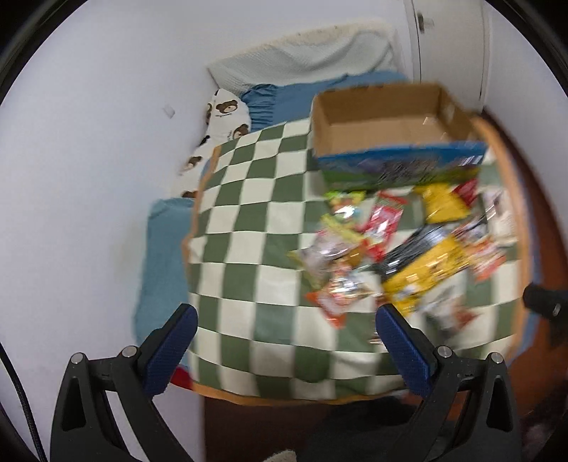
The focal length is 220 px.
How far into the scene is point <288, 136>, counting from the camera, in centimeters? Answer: About 54.2 centimetres.
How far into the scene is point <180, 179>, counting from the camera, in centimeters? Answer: About 104.9 centimetres.
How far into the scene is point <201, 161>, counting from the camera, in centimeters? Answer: About 112.0 centimetres.
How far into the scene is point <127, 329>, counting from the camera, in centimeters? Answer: About 69.2 centimetres.
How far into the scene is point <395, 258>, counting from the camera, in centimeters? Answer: About 29.1 centimetres.
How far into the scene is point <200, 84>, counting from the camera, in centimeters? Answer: About 123.3 centimetres.
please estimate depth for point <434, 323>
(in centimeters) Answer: About 24.8 centimetres.
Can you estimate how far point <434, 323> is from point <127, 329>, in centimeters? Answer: About 102.0 centimetres.
